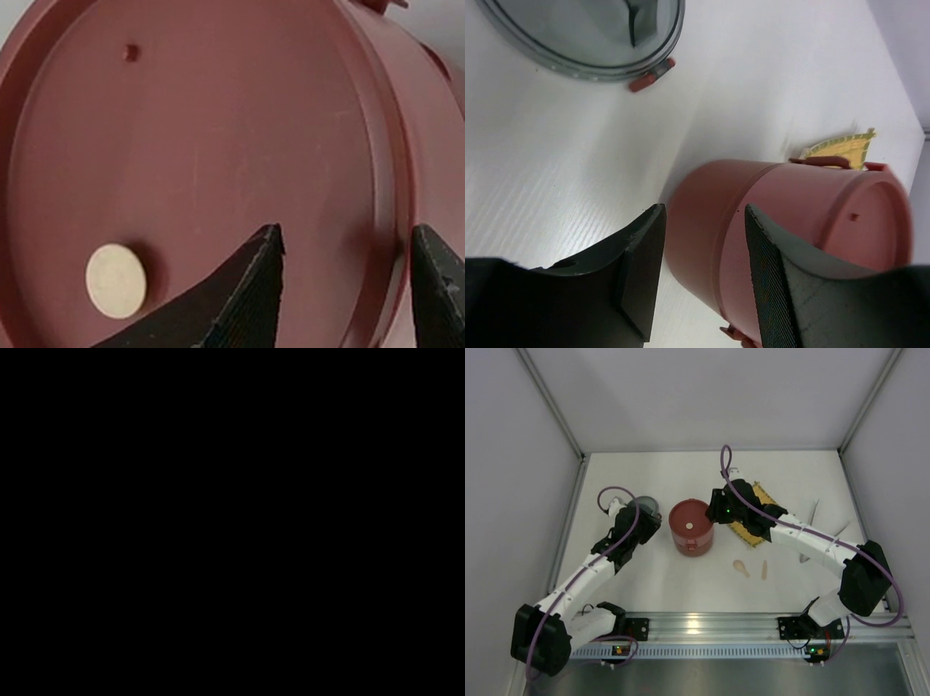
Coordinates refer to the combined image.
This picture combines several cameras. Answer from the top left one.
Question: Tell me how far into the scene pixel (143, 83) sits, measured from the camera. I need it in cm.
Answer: Looks like 20.1 centimeters.

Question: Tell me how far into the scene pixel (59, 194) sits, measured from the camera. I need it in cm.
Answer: Looks like 21.9 centimeters.

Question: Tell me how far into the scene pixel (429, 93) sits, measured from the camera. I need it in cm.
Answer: Looks like 18.6 centimeters.

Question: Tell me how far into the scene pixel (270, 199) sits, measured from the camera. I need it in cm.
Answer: Looks like 17.5 centimeters.

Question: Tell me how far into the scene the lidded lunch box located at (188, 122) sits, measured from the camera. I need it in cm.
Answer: Looks like 19.1 centimeters.

